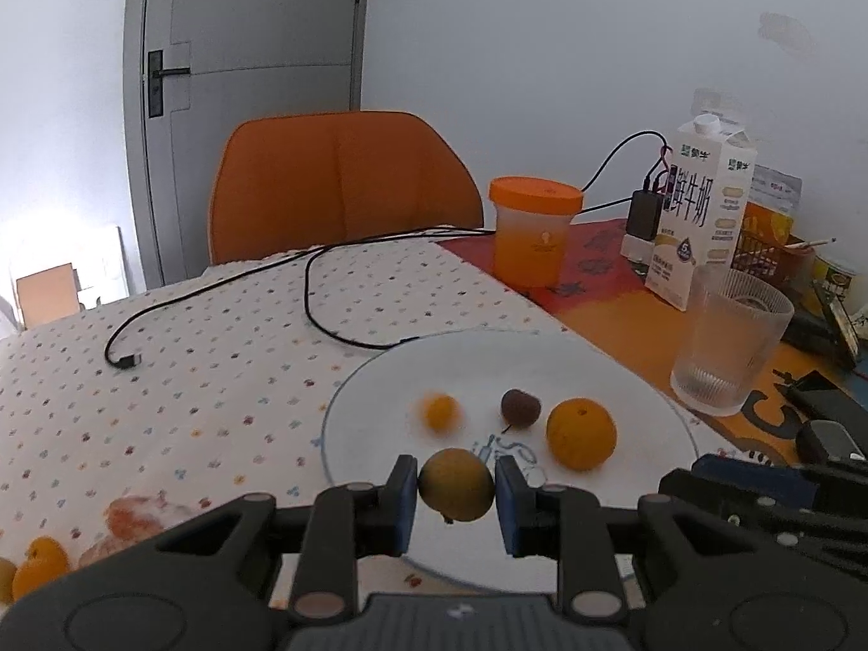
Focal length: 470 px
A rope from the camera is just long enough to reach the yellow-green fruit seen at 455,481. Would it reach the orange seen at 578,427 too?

no

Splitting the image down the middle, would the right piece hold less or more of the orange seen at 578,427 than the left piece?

more

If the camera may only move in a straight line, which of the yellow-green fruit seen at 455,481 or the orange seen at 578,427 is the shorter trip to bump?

the yellow-green fruit

